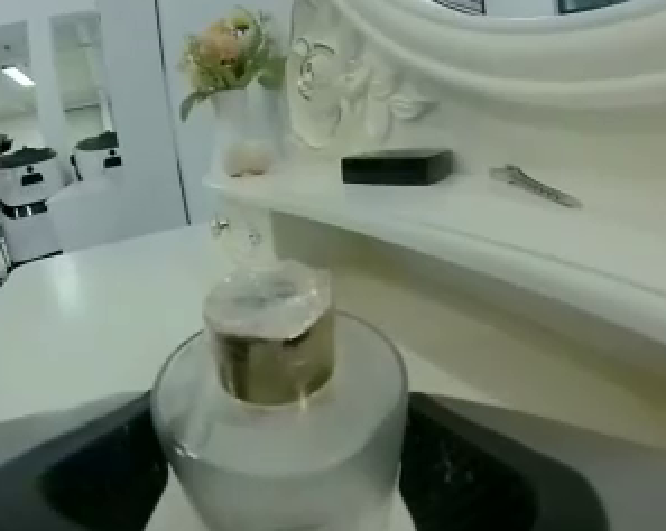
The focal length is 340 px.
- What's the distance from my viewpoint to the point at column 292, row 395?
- 0.071 m.
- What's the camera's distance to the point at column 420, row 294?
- 0.266 m.
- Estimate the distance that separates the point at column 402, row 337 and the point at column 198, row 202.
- 1.295 m.
